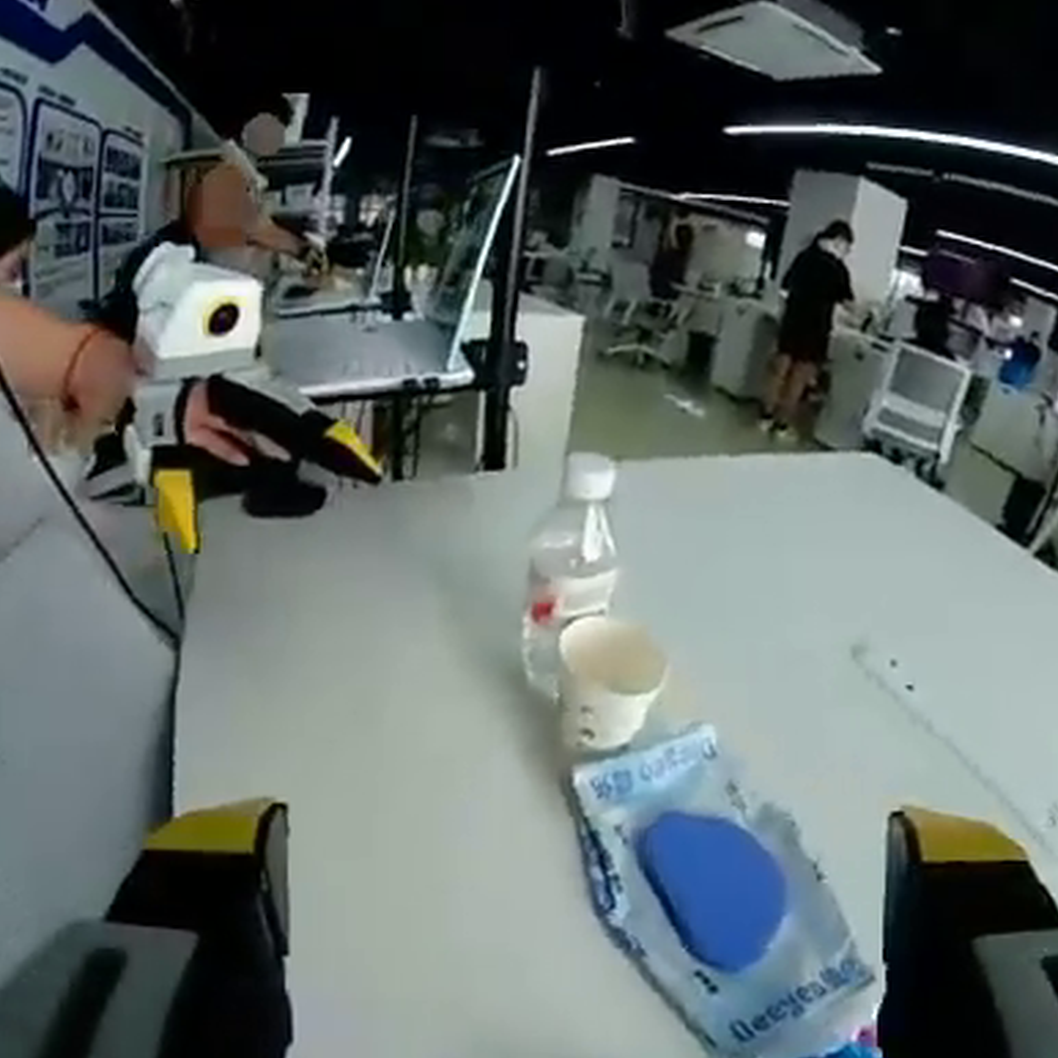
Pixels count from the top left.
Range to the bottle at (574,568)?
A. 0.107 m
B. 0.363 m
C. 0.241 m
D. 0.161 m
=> B
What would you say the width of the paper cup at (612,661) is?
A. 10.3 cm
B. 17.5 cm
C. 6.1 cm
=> C
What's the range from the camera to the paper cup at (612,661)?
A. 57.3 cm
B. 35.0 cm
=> B
